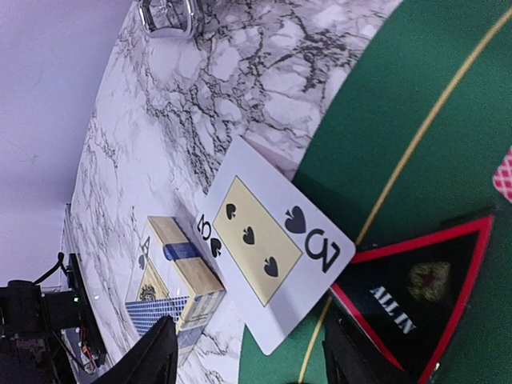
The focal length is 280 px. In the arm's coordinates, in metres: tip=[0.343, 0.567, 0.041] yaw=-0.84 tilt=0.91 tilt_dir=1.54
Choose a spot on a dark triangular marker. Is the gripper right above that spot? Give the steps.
Dark triangular marker: at (406, 291)
Going straight down, the gripper lands at: (275, 320)
Gap right in the image ≈ 0.052 m
Gap up in the image ≈ 0.018 m
Image right, in the arm's axes = (cos(yaw), sin(yaw)) = (cos(-0.84), sin(-0.84)) = (0.667, -0.745)
Image up, in the arm's axes = (-sin(yaw), cos(yaw)) = (0.745, 0.667)
Move = gap right × image right + gap up × image up = 0.052 × (0.667, -0.745) + 0.018 × (0.745, 0.667) = (0.048, -0.027) m
Goal = tip + move = (0.343, 0.567) + (0.048, -0.027) = (0.391, 0.540) m
Distance to move = √(0.048² + (-0.027)²) = 0.055 m
Lined up (within 0.02 m)? 0.055 ≥ 0.02, so no
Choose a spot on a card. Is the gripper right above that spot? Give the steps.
Card: at (276, 251)
Going straight down, the gripper lands at: (275, 320)
Gap right in the image ≈ 0.000 m
Gap up in the image ≈ 0.028 m
Image right, in the arm's axes = (cos(yaw), sin(yaw)) = (cos(-0.84), sin(-0.84)) = (0.667, -0.745)
Image up, in the arm's axes = (-sin(yaw), cos(yaw)) = (0.745, 0.667)
Move = gap right × image right + gap up × image up = 0.000 × (0.667, -0.745) + 0.028 × (0.745, 0.667) = (0.021, 0.019) m
Goal = tip + move = (0.343, 0.567) + (0.021, 0.019) = (0.364, 0.586) m
Distance to move = √(0.021² + 0.019²) = 0.028 m
Lined up (within 0.02 m)? 0.028 ≥ 0.02, so no
